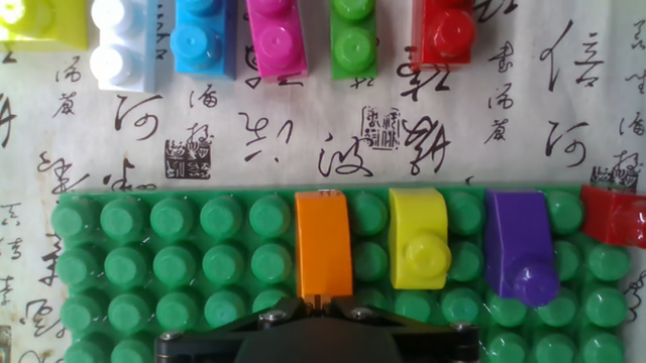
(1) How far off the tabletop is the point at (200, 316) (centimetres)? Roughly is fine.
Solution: Roughly 3cm.
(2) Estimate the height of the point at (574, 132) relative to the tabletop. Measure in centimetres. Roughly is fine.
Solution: Roughly 0cm.
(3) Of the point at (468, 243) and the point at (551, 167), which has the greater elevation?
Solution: The point at (468, 243).
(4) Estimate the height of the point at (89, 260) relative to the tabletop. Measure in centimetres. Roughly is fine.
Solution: Roughly 4cm.
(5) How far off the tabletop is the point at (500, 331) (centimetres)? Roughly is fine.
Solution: Roughly 4cm.
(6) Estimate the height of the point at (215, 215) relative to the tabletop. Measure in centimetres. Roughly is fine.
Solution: Roughly 4cm.
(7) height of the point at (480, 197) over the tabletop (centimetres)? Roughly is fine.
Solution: Roughly 3cm.
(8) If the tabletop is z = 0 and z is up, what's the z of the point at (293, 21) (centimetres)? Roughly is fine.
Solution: Roughly 4cm.
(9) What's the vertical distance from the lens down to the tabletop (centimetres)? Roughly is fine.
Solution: Roughly 33cm.
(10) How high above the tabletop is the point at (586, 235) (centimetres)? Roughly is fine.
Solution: Roughly 3cm.
